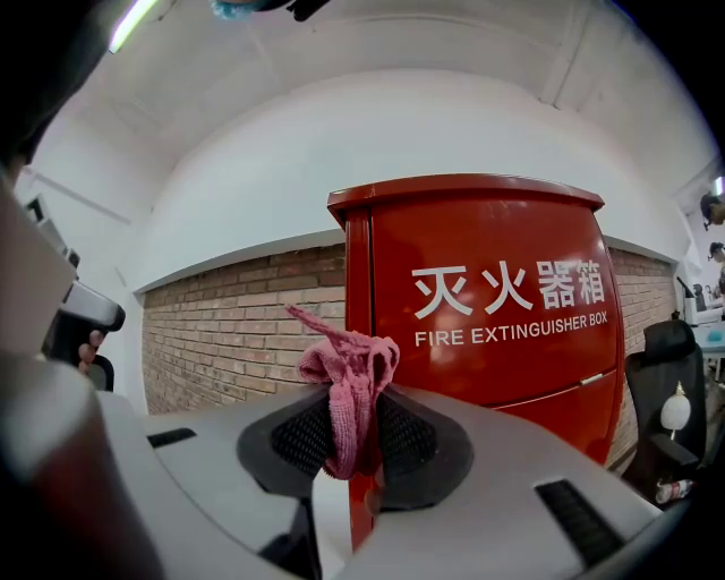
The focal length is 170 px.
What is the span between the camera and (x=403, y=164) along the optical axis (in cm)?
51.4

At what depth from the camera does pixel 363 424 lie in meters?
0.089

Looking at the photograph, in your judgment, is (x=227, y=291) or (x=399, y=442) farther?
(x=227, y=291)

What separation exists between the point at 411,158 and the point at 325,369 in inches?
28.74

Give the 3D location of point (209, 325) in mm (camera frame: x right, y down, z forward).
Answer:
(-781, 141, 722)

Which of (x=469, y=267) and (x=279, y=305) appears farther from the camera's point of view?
(x=279, y=305)

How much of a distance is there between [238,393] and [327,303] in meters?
0.594

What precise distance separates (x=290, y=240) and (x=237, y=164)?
779 mm

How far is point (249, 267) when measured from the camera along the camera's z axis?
2.359ft

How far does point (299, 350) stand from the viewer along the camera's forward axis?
1.971 feet

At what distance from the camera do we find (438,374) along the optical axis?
0.405 feet

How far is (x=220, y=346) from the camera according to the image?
2.241ft

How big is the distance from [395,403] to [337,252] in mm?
618

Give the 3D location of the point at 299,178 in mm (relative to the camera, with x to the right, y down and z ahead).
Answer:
(-239, -481, 587)

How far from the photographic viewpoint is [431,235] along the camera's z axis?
0.144 m

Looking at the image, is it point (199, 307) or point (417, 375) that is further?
point (199, 307)

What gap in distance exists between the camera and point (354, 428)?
8.3 centimetres
